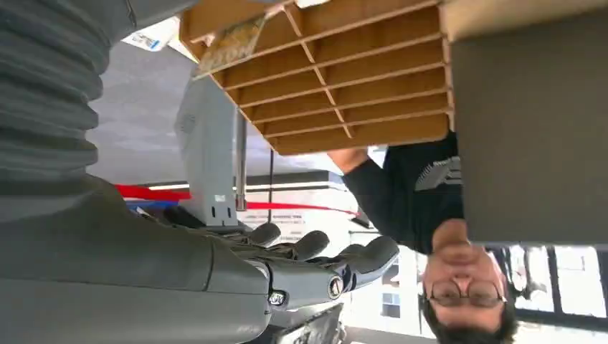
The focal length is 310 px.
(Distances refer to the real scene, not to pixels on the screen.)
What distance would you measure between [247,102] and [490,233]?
10.18 inches

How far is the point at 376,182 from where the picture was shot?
0.86 metres

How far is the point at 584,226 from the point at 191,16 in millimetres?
363

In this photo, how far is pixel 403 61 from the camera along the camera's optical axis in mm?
249

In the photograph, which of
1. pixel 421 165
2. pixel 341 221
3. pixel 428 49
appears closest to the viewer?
pixel 428 49

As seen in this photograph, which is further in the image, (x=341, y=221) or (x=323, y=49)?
(x=341, y=221)

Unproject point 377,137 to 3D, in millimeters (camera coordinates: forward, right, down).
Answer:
(329, 77, -39)

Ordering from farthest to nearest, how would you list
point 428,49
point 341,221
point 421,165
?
point 341,221 → point 421,165 → point 428,49

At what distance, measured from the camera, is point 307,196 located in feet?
19.12

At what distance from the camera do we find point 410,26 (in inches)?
8.98

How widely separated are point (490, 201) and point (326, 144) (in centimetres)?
17.2

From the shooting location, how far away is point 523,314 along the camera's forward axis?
4418mm

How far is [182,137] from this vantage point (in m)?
1.47

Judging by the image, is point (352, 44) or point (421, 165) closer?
point (352, 44)

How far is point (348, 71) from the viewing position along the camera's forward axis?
27.2cm

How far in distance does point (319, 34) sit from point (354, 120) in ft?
0.33

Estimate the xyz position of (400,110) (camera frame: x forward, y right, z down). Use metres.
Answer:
(0.292, 0.090, -0.060)

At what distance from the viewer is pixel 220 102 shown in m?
1.49

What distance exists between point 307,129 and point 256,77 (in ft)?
0.27

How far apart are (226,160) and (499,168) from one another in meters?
1.31

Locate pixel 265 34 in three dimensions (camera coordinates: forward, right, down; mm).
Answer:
(259, -33, -117)

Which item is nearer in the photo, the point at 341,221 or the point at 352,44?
the point at 352,44

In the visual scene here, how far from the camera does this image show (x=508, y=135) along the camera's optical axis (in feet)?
0.96
